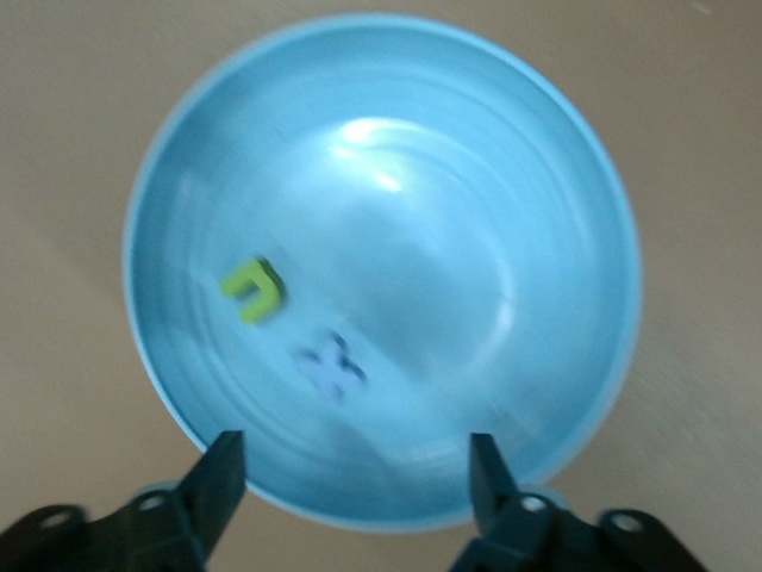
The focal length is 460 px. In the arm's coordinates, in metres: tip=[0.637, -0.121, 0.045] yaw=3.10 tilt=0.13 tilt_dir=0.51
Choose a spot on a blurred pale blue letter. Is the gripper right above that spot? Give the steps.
Blurred pale blue letter: at (331, 366)
Going straight down, the gripper lands at: (372, 415)
Gap right in the image ≈ -0.018 m
Gap up in the image ≈ 0.022 m
Image right, in the arm's axes = (cos(yaw), sin(yaw)) = (cos(3.10), sin(3.10)) = (-0.999, 0.042)
Image up, in the arm's axes = (-sin(yaw), cos(yaw)) = (-0.042, -0.999)
Move = gap right * image right + gap up * image up = -0.018 * (-0.999, 0.042) + 0.022 * (-0.042, -0.999) = (0.017, -0.023) m
Goal = tip + move = (0.637, -0.121) + (0.017, -0.023) = (0.654, -0.144) m
Length of the move = sqrt(0.017^2 + (-0.023)^2) = 0.029 m
Lined up (within 0.02 m)? 0.029 >= 0.02, so no
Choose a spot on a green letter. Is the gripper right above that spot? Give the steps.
Green letter: at (270, 291)
Going straight down, the gripper lands at: (372, 415)
Gap right in the image ≈ -0.042 m
Gap up in the image ≈ 0.056 m
Image right, in the arm's axes = (cos(yaw), sin(yaw)) = (cos(3.10), sin(3.10)) = (-0.999, 0.042)
Image up, in the arm's axes = (-sin(yaw), cos(yaw)) = (-0.042, -0.999)
Move = gap right * image right + gap up * image up = -0.042 * (-0.999, 0.042) + 0.056 * (-0.042, -0.999) = (0.040, -0.058) m
Goal = tip + move = (0.637, -0.121) + (0.040, -0.058) = (0.677, -0.179) m
Length of the move = sqrt(0.040^2 + (-0.058)^2) = 0.070 m
Lined up (within 0.02 m)? 0.070 >= 0.02, so no
